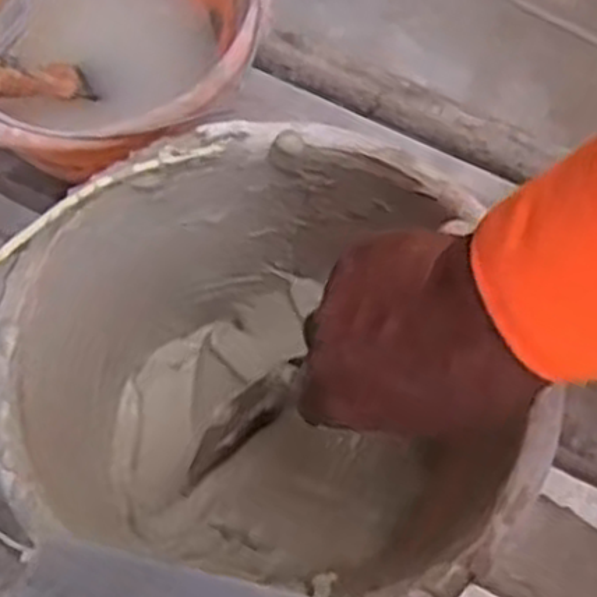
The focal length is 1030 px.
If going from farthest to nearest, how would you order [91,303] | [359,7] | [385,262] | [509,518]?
[359,7] → [91,303] → [509,518] → [385,262]

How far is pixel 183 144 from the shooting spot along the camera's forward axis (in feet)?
1.802

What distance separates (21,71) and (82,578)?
0.392 metres

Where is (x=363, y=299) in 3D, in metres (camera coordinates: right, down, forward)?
(0.028, 0.000, 0.442)

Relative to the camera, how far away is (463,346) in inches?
15.96

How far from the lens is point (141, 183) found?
1.801 feet

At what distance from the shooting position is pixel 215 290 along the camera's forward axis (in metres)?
0.678

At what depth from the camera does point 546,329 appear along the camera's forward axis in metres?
0.374

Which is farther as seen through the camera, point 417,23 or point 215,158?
point 417,23

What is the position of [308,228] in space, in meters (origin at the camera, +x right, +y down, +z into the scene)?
(0.006, -0.043, 0.626)

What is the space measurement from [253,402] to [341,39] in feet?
4.490

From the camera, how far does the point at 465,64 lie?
186.1 centimetres

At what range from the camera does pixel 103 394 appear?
63.6cm

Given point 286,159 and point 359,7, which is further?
point 359,7

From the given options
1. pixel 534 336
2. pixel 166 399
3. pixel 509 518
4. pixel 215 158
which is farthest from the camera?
pixel 166 399

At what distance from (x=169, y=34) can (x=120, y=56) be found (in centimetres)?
4.0

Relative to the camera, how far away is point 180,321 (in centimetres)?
69.4

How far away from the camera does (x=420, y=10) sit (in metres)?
1.812

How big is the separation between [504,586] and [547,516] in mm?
53

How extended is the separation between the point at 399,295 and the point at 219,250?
0.748 ft

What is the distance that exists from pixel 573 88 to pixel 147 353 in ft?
4.622

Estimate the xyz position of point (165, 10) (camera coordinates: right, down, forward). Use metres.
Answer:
(-0.099, -0.214, 0.748)

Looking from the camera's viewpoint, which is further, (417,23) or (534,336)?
(417,23)
